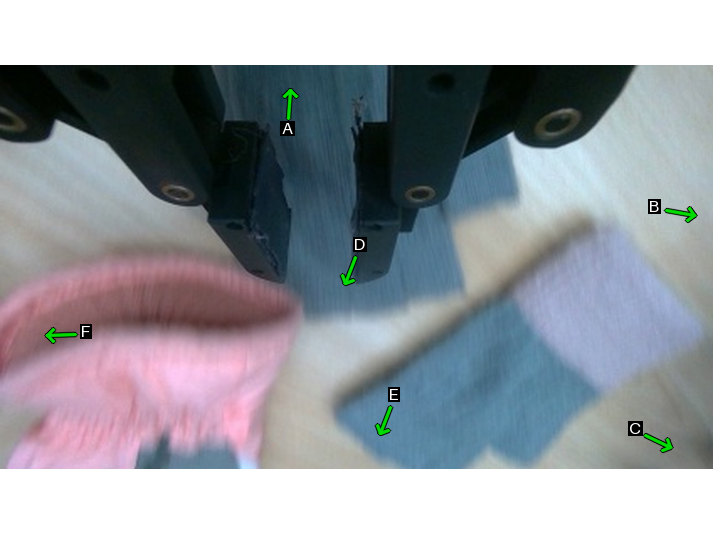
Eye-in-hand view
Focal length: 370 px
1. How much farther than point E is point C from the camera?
3.6cm
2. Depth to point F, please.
11.6cm
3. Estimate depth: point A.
9.9cm
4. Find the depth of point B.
16.2cm
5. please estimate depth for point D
14.7cm
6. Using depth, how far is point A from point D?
7.4cm
